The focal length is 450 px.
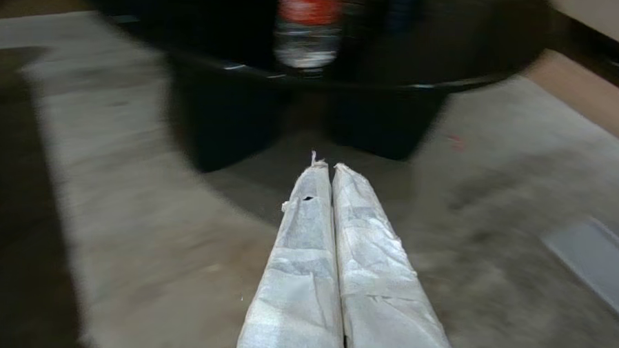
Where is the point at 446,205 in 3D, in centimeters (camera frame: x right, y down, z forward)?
(32.6, 7.7, 108.8)

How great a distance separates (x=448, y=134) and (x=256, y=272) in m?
0.732

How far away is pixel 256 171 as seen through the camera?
1080mm

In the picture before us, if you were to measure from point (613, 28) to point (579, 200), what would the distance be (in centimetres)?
93.2

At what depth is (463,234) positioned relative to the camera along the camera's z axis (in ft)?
3.356

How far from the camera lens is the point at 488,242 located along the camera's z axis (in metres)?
1.020

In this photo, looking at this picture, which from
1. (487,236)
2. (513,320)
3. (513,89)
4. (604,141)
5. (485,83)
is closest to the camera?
(485,83)

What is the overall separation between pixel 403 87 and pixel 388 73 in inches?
1.44

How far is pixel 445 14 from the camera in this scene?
0.816 meters

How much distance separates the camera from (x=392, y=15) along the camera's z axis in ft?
2.570

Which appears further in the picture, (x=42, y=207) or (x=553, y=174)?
(x=553, y=174)

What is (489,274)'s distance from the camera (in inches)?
37.39

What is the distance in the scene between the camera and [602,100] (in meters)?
1.590

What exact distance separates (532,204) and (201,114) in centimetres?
83.2

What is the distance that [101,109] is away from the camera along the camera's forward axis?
1.172 meters

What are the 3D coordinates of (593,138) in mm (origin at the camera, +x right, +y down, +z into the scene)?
(859, -106, 1405)

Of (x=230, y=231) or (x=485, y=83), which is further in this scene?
(x=230, y=231)

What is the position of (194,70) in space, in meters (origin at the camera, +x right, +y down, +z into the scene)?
(-0.217, -0.191, 0.835)

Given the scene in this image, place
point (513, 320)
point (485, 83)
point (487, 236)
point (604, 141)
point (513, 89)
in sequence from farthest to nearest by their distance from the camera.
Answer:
point (513, 89) > point (604, 141) > point (487, 236) > point (513, 320) > point (485, 83)

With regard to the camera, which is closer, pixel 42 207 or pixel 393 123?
pixel 42 207

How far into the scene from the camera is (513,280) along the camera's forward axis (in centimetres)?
94.7

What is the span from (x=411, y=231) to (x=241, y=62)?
0.588m

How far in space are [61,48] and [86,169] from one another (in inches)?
23.03
